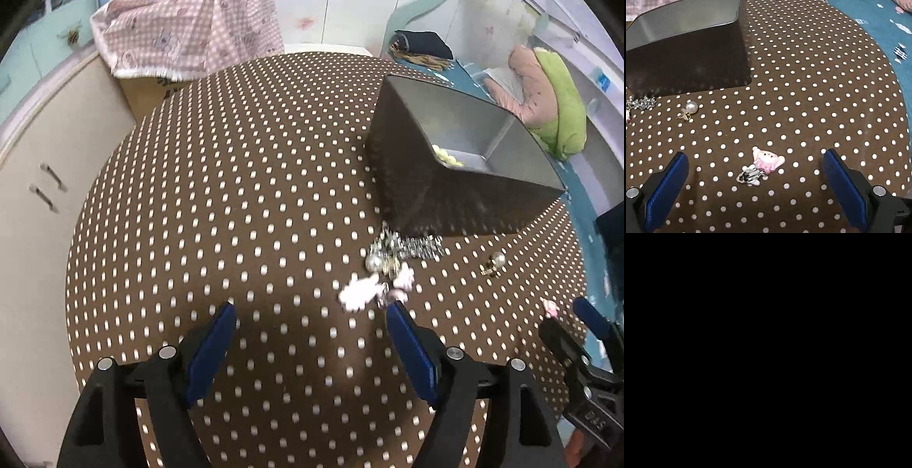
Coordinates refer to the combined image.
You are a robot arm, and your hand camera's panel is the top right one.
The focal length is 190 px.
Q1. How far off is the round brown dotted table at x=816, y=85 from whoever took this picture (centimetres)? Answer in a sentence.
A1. The round brown dotted table at x=816, y=85 has a depth from the camera of 17.1 centimetres.

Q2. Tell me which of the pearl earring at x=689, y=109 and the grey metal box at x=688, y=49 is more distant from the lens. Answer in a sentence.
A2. Comparing the grey metal box at x=688, y=49 and the pearl earring at x=689, y=109, the more distant object is the pearl earring.

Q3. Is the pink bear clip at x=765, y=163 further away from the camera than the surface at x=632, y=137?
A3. No.

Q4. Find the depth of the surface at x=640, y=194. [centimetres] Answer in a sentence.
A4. From where the picture was taken, the surface at x=640, y=194 is about 6.3 centimetres away.

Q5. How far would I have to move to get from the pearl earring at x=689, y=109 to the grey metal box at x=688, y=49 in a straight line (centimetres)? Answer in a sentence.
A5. Between the pearl earring at x=689, y=109 and the grey metal box at x=688, y=49, the distance is 5.4 centimetres.

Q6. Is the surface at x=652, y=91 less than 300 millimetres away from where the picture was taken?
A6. Yes.

